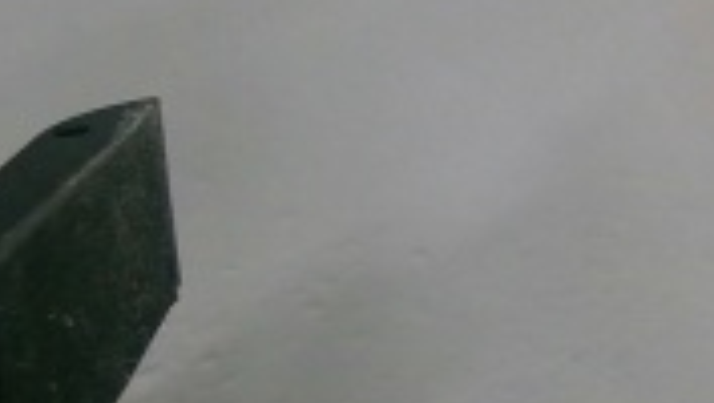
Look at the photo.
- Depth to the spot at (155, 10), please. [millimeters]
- 164mm.
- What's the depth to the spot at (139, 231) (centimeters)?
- 9.7cm.
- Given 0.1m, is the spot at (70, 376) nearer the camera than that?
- Yes.
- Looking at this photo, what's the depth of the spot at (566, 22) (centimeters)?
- 16.9cm.
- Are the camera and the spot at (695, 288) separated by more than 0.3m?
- No.
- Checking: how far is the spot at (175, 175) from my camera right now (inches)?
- 5.9in.
